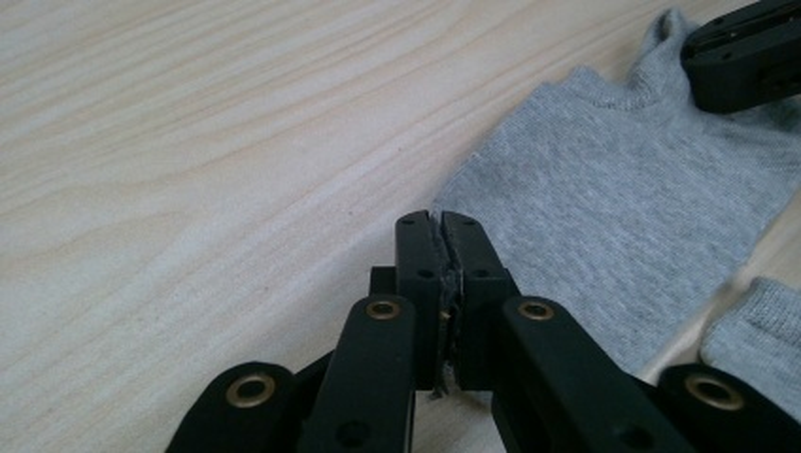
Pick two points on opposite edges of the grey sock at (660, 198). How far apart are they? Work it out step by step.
Physical size ≈ 7.6 cm
Endpoints: (538, 89), (735, 265)
Size in pixels = √((735 − 538)² + (265 − 89)²) = 264 px
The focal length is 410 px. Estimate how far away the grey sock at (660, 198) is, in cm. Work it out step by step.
Depth = focal length × physical size / size in pixels = 410 × 7.6 / 264 = 11.8 cm
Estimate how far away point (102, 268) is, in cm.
11.1
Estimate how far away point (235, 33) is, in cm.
15.3
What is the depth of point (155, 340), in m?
0.105
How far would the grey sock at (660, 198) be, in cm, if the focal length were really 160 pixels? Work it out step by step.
Depth = focal length × physical size / size in pixels = 160 × 7.6 / 264 = 4.6 cm
